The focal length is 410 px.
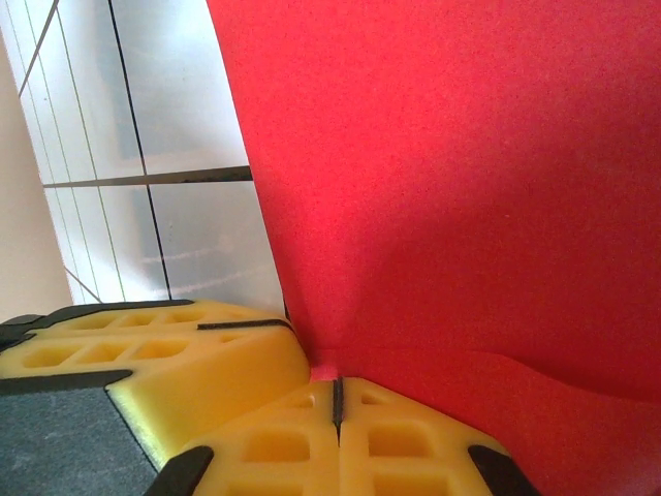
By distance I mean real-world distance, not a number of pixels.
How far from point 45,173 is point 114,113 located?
1.030 feet

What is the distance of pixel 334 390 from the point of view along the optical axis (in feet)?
0.273

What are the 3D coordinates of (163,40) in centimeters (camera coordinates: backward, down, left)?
(-13.0, -6.8, 5.4)

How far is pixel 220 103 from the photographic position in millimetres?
112

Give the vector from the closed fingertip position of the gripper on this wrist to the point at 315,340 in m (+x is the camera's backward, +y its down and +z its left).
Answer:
(-0.008, -0.013, 0.006)

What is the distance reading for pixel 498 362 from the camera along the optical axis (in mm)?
64

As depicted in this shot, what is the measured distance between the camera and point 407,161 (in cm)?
6.8

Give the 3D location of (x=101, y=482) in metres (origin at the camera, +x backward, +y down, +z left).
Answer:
(-0.075, 0.042, 0.042)

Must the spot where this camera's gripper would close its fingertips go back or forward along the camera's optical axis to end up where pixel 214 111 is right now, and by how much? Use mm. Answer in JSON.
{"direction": "forward", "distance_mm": 22}

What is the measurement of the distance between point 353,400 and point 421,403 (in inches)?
0.51

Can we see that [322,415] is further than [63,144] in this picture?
No

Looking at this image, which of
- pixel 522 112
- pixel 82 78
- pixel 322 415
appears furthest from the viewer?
pixel 82 78

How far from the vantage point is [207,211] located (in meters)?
0.135

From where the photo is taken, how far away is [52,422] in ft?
0.237

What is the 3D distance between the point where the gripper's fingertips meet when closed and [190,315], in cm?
4.8

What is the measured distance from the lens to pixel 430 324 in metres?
0.072

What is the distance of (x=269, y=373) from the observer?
0.090 metres

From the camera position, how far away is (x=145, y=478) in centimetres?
7.5

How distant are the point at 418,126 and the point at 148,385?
66 mm

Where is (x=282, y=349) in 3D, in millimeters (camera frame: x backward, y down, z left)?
(-94, 23, 11)

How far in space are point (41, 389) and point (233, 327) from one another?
0.039 metres

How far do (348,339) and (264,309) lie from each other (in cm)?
3.8

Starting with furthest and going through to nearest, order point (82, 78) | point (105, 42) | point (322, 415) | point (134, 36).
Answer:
point (82, 78) > point (105, 42) > point (134, 36) > point (322, 415)

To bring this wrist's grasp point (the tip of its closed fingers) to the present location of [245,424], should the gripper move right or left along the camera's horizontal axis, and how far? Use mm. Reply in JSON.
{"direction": "left", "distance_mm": 17}

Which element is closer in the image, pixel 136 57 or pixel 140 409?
pixel 140 409

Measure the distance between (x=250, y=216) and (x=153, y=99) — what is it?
7.2 centimetres

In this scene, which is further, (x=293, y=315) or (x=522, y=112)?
(x=293, y=315)
